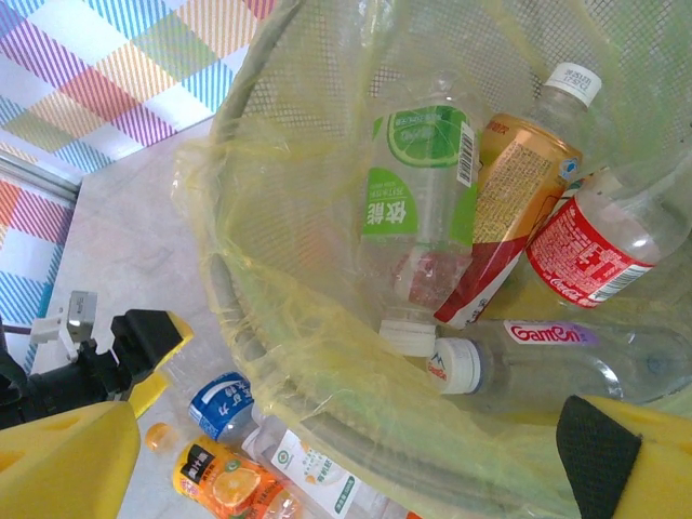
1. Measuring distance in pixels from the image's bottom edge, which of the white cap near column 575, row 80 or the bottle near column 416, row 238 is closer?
the bottle
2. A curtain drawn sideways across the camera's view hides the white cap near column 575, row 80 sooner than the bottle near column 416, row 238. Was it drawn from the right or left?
right
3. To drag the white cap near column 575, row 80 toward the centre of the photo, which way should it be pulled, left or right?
left
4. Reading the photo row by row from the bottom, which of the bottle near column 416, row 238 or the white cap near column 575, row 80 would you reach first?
the bottle
